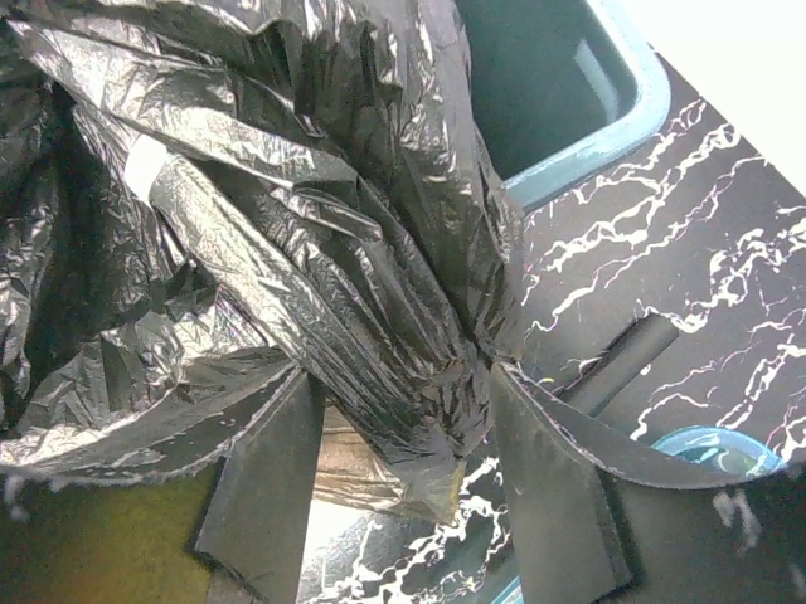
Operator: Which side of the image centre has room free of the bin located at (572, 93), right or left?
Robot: left
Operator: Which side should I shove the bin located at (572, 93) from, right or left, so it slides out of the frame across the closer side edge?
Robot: left
